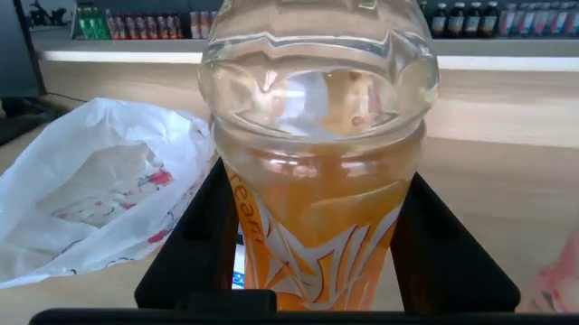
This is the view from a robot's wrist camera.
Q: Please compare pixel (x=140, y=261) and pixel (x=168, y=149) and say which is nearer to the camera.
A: pixel (x=140, y=261)
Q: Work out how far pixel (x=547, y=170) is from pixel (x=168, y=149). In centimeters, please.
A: 63.3 cm
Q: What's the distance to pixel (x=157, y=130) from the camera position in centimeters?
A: 53.4 cm
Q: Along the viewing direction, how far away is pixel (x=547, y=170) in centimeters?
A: 47.7 cm
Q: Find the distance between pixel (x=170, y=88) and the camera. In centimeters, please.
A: 69.6 cm
